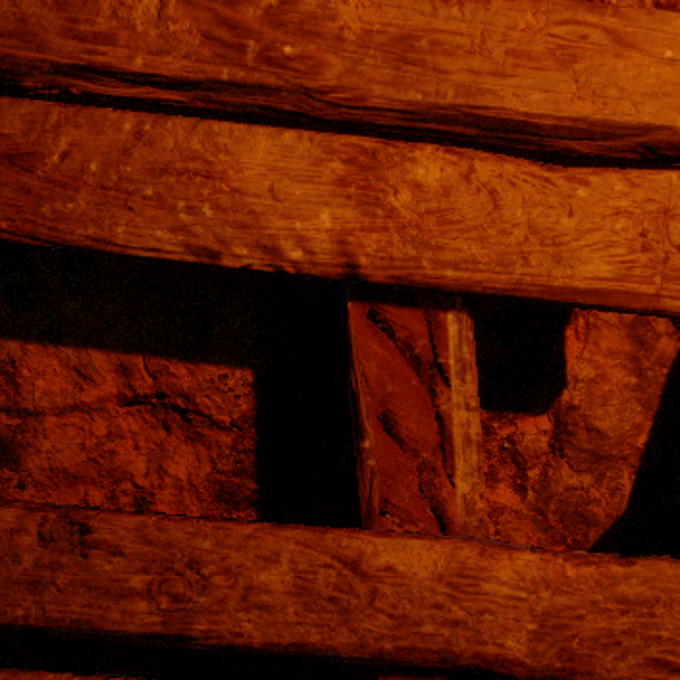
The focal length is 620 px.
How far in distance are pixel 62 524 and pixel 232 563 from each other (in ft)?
1.00

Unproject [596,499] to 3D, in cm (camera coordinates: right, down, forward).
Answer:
(70, 44, 165)

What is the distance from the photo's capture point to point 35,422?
1459 mm

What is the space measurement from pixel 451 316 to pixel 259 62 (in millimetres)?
561

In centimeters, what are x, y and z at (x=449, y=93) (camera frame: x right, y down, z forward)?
(19, -42, 114)

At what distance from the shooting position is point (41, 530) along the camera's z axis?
3.44ft

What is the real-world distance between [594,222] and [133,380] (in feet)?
3.45

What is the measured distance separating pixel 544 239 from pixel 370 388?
16.1 inches

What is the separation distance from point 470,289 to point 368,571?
541mm

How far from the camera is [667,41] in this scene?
1.17m

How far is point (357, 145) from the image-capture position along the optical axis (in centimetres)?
113

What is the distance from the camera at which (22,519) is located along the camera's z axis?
3.44 ft

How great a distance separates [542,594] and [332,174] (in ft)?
2.77

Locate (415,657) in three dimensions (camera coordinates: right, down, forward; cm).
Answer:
(14, 59, 107)

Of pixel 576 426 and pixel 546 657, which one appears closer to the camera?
pixel 546 657

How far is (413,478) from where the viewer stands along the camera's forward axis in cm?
118

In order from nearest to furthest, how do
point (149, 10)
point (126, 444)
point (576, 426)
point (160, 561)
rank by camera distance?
point (160, 561) < point (149, 10) < point (126, 444) < point (576, 426)

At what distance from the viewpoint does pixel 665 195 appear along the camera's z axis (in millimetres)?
1149

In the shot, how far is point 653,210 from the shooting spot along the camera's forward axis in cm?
115

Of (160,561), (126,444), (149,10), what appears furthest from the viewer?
(126,444)

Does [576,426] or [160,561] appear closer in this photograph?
[160,561]

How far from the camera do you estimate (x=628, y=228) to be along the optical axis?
114 cm
